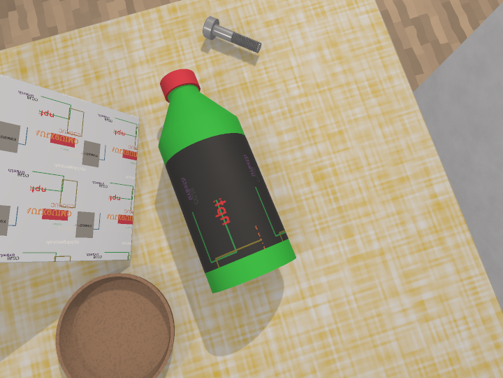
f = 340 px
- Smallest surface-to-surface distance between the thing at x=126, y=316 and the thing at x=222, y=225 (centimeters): 4.0 cm
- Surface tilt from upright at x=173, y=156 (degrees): 49 deg
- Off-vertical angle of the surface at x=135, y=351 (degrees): 90 deg
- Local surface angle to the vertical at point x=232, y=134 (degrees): 45 deg
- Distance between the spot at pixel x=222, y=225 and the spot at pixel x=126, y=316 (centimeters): 12.6 cm
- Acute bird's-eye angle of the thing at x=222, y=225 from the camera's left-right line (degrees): 68 deg
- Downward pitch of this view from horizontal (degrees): 80 deg
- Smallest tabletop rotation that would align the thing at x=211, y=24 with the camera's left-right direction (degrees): 25 deg
